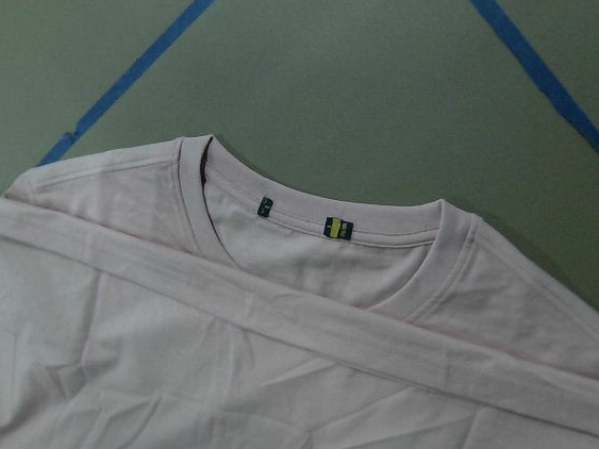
Estimate the real-world distance between point (181, 226) and point (32, 271). (Unit: cm)
around 13.6 cm
checking depth order, point (220, 44) or point (32, 271) nearer the camera?
point (220, 44)
Say the depth of point (181, 226). (Unit: cm)
around 34.0 cm
whether point (339, 409) is farther from the viewer than point (151, 448)
no
Estimate the true distance between point (339, 409) and point (516, 287). (Unit: cm)
around 13.4 cm
Distance of point (223, 134) from the lens? (Unit: cm)
around 32.4 cm
Between point (151, 448) and point (223, 134), how far is it? (Unit: cm)
around 23.6 cm
what depth is point (516, 287) at
(Unit: cm)
around 27.8 cm
